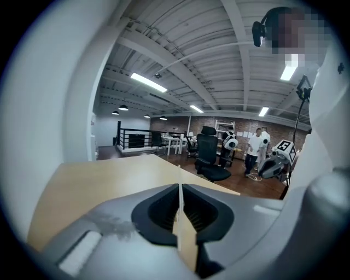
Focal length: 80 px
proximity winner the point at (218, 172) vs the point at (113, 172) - The point at (113, 172)
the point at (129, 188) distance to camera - 1.2 ft
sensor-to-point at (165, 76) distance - 7.7 ft
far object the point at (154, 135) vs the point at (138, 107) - The point at (138, 107)
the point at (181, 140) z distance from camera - 12.0 ft
